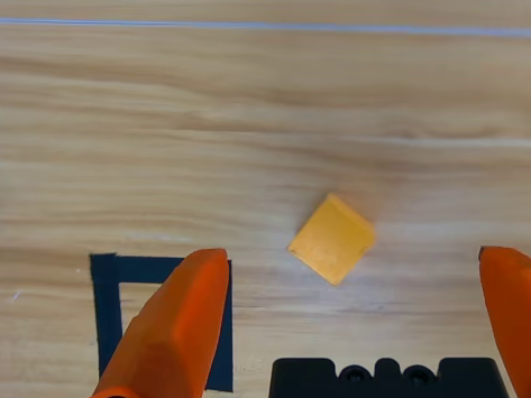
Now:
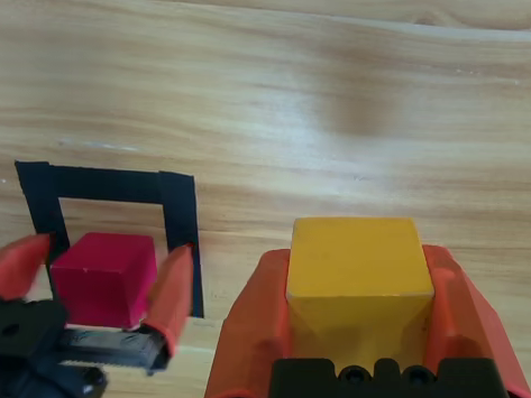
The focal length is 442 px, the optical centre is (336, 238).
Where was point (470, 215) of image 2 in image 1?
[460, 283]
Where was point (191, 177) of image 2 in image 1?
[229, 261]
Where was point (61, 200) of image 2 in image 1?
[121, 285]
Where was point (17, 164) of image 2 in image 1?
[91, 256]
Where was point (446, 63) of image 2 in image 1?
[425, 163]
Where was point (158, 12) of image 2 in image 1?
[214, 139]
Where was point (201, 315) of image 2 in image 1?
[230, 390]
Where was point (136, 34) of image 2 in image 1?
[196, 154]
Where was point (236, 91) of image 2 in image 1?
[268, 191]
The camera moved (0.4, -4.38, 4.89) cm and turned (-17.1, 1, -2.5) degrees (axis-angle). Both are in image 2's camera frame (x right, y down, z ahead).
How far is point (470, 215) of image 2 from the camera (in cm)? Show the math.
Same point in image 1: (460, 283)
Lens distortion: small
With the camera's turn undone = (460, 283) rotated by (17.1, -1, 2.5) degrees = (454, 155)
Shift in y = 155 - 215 = -60 px
Pixels from centre = 155 - 238 = -83 px
Depth = (focal length · move down - pixels from centre · move ahead) / shift = (442 · (-4.38) - (-83) · 4.89) / (-60) = (-1935.96 - (-405.87)) / (-60) = -1530.09 / (-60) = 25.5 cm
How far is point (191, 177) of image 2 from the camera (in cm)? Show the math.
Same point in image 1: (229, 261)
Lens distortion: small
With the camera's turn undone = (229, 261) rotated by (17.1, -1, 2.5) degrees = (219, 122)
Shift in y = 122 - 177 = -55 px
Pixels from centre = 122 - 238 = -116 px
Depth = (focal length · move down - pixels from centre · move ahead) / shift = (442 · (-4.38) - (-116) · 4.89) / (-55) = (-1935.96 - (-567.24)) / (-55) = -1368.72 / (-55) = 24.9 cm
